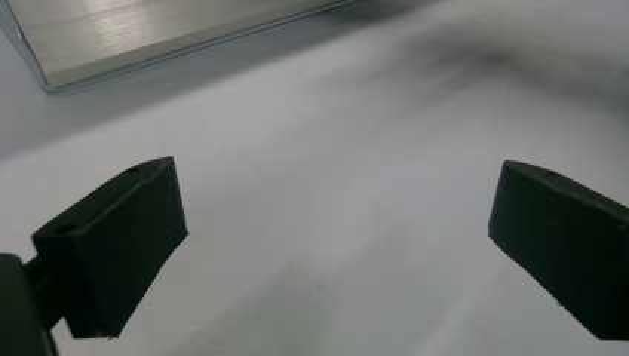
<question>Taking pixel (374, 261) as the closer one, how much farther is pixel (220, 17)? Give it in metres.</question>
<answer>0.105 m</answer>
<question>how far is it pixel (419, 76) to pixel (232, 284)
Give it in metres.</question>
<answer>0.200 m</answer>
<question>I'd like the distance from the camera to pixel (316, 303). Give it in metres.</question>
<answer>0.133 m</answer>
<question>Farther one, pixel (232, 284) or pixel (419, 76)?</question>
<answer>pixel (419, 76)</answer>
<question>Report the depth value at pixel (89, 340). Give it in metres.</question>
<answer>0.101 m</answer>
<question>What depth does the camera see pixel (71, 341) at? Give it in metres.</question>
<answer>0.098 m</answer>
